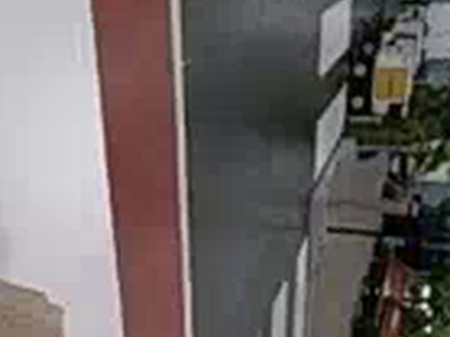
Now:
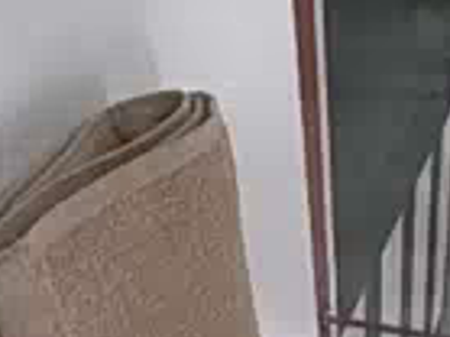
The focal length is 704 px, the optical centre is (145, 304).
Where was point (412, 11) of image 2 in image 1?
[268, 152]
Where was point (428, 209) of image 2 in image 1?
[284, 331]
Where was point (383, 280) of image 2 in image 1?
out of view
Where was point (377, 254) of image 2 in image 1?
out of view
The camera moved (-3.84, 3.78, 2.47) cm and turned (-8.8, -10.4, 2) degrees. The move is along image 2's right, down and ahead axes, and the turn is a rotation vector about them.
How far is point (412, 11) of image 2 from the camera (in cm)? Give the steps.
Match in image 1: (268, 152)
Lens distortion: small
With the camera's turn undone = (268, 152) rotated by (8.8, 10.4, -2) degrees = (407, 15)
Shift in x = 407 - 412 = -5 px, too small to triangulate
Depth ~ 432.3 cm
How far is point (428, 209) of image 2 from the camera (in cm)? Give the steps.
Match in image 1: (284, 331)
Lens distortion: small
With the camera's turn undone = (284, 331) rotated by (8.8, 10.4, -2) degrees = (424, 213)
Shift in x = 424 - 428 = -4 px, too small to triangulate
Depth ~ 565.9 cm
